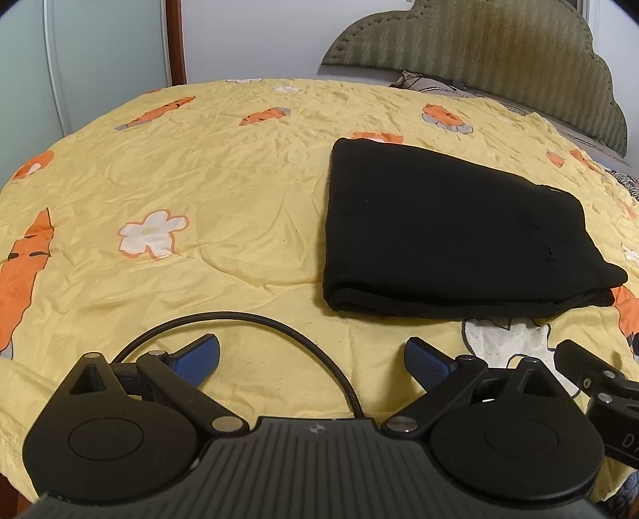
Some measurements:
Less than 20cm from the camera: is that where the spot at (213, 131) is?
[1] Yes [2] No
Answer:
2
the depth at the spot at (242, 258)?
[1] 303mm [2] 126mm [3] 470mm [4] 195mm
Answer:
4
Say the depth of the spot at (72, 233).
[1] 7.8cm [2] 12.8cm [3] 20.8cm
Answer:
3
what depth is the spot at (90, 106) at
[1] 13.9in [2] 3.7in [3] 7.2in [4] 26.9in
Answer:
4
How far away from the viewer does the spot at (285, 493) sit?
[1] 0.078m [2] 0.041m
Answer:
2
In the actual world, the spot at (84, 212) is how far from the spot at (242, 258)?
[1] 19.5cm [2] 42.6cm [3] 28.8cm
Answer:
1
